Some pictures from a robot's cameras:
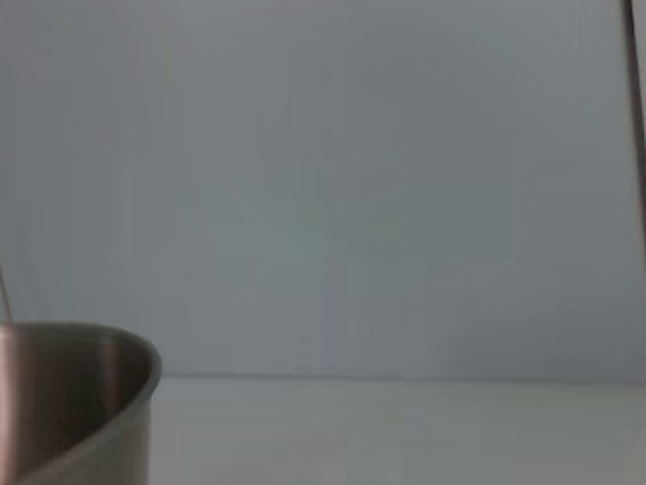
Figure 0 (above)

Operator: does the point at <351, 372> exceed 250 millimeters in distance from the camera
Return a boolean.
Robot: true
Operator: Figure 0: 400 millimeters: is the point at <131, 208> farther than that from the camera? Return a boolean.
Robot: true
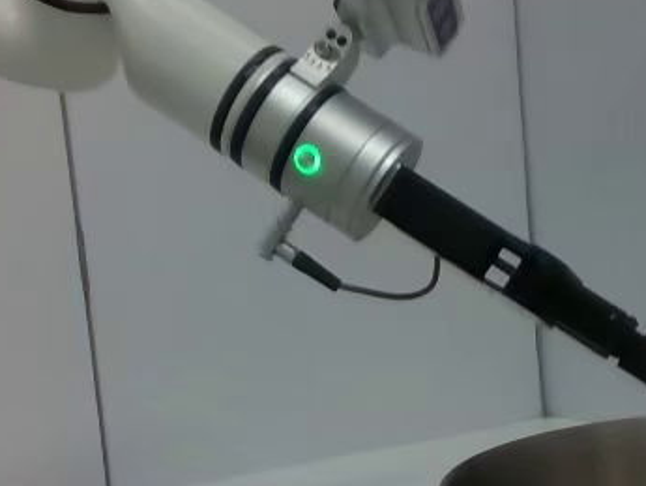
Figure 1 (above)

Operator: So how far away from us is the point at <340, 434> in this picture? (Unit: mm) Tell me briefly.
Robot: Approximately 938 millimeters.
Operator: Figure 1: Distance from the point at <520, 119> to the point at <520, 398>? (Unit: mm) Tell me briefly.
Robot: About 248 millimeters, straight-line.
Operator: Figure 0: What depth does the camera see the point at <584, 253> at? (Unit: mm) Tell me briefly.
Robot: Roughly 485 millimeters from the viewpoint.
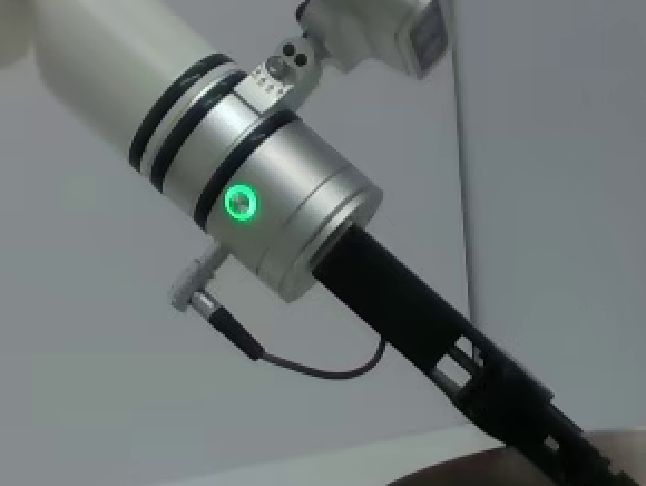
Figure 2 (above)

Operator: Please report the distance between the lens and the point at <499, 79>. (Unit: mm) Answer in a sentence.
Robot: It's about 976 millimeters away.
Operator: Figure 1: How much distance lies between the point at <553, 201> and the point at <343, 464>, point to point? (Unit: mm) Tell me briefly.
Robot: ~292 millimeters
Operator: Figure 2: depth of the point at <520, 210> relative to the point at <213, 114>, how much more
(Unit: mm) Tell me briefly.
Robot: by 508 millimeters
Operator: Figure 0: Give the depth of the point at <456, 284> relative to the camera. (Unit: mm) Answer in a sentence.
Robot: It's roughly 521 millimeters from the lens.
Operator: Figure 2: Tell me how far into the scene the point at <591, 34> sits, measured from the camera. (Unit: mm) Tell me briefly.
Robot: Close to 888 millimeters.
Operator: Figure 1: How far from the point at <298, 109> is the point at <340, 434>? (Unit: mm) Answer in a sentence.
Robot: My estimate is 511 millimeters.
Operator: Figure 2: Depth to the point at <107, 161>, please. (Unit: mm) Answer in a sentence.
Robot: The point at <107, 161> sits about 890 millimeters away.
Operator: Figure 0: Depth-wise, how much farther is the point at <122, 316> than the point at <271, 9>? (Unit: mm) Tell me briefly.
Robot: About 96 millimeters further away.
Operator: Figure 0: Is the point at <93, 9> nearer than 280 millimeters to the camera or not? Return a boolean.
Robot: false
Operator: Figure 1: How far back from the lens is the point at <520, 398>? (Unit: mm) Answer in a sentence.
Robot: Its depth is about 1004 millimeters.
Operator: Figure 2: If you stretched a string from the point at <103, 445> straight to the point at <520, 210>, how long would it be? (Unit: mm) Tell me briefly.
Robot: Roughly 338 millimeters.
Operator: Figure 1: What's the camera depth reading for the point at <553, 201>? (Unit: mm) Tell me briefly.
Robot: Approximately 983 millimeters.
